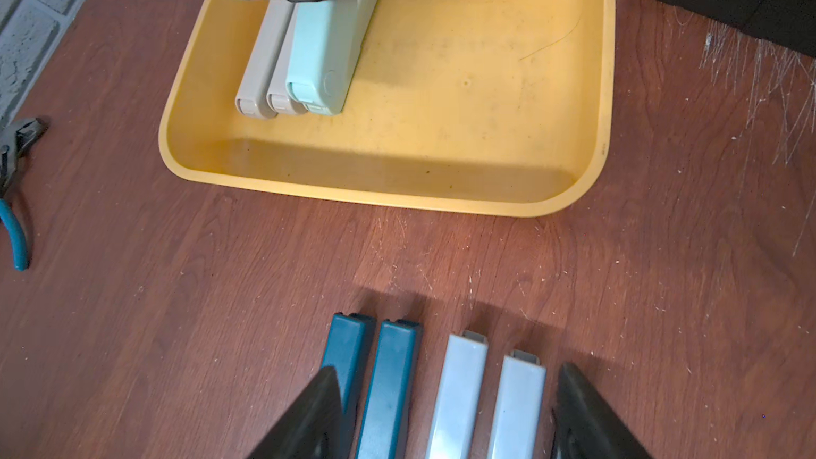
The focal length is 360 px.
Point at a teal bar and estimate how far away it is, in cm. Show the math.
Pixel: (384, 424)
Edges: (364, 411), (407, 420)
Span in pixels = √((407 - 364)² + (420 - 411)²) = 44 px
True span ≈ 2.9 cm
Distance = focal length × true span / span in pixels = 360 × 2.9 / 44 = 23.7 cm
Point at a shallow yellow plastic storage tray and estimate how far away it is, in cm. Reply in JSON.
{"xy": [472, 123], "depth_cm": 31.7}
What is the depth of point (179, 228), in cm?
34.4
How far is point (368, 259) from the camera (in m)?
0.302
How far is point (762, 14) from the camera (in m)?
0.269
